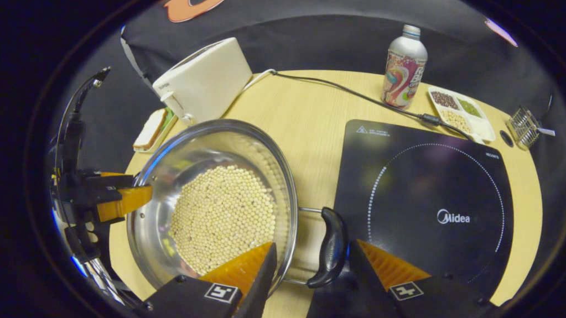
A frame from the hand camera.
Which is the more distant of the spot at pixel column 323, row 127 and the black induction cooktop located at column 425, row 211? The spot at pixel column 323, row 127
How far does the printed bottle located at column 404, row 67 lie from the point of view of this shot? About 19.8 cm
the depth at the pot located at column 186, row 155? About 23.8 cm
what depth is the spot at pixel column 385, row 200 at About 15.4 cm
